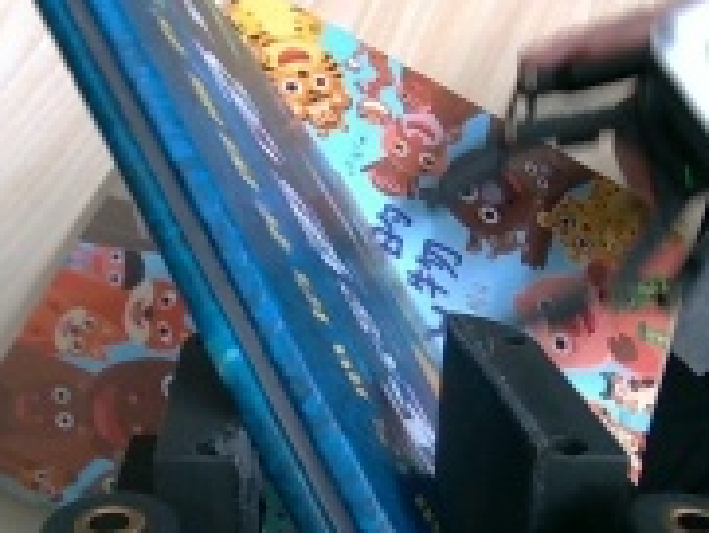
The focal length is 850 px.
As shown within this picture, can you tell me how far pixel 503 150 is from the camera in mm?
366

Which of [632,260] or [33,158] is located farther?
[33,158]

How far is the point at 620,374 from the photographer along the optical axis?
15.51 inches

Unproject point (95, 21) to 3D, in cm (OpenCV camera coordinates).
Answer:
(-2.8, -2.7, 9.3)

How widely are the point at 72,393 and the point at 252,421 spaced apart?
0.801ft

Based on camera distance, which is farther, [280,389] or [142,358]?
[142,358]

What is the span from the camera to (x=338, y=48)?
424mm

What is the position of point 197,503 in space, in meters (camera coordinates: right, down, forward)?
(-0.014, 0.021, 0.073)

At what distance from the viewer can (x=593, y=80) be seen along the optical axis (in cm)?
36.3

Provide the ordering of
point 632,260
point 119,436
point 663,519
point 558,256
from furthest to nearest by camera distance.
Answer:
point 558,256, point 632,260, point 119,436, point 663,519

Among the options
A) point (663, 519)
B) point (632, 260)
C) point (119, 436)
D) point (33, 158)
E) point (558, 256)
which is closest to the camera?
point (663, 519)

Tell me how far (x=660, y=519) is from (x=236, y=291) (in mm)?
43

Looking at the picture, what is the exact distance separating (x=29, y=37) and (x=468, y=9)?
9.80 inches

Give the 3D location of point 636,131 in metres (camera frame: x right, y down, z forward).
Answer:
(0.113, -0.054, 0.361)

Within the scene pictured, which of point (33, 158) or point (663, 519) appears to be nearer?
point (663, 519)

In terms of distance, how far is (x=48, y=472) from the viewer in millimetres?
286

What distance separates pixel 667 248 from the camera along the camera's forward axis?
35.4 cm

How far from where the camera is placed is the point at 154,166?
0.285 feet

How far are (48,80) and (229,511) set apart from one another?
0.365 metres

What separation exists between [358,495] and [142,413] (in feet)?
0.809

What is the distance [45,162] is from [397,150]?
0.162m

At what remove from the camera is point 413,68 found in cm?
47.9

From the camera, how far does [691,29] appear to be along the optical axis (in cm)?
30.1
